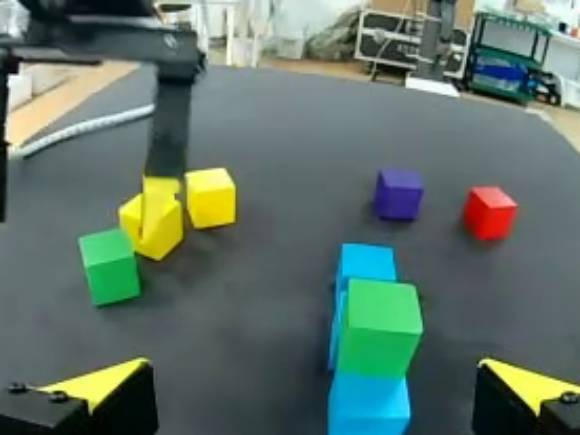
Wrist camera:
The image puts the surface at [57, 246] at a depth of 28.0 cm.
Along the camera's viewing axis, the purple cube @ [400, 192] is 33.2 cm out.
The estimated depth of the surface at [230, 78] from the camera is 62.8 cm.
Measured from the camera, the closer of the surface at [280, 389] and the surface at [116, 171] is the surface at [280, 389].
